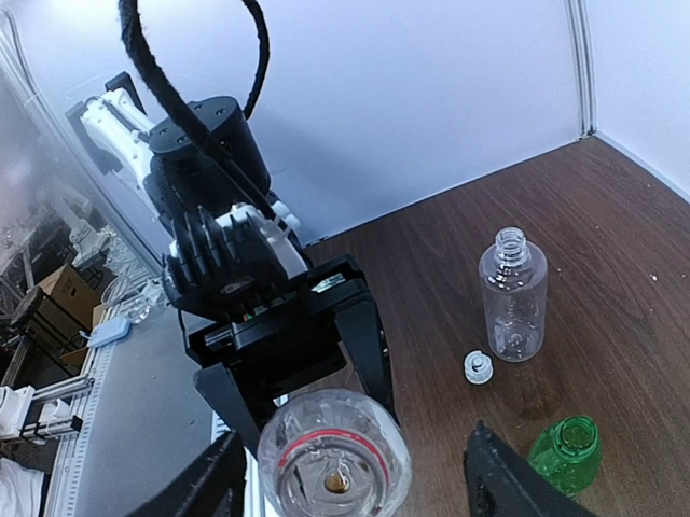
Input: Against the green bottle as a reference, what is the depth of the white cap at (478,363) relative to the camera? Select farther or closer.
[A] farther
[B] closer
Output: A
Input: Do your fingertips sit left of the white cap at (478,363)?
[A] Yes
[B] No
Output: A
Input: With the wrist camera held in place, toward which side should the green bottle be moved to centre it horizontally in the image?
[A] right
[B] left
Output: B
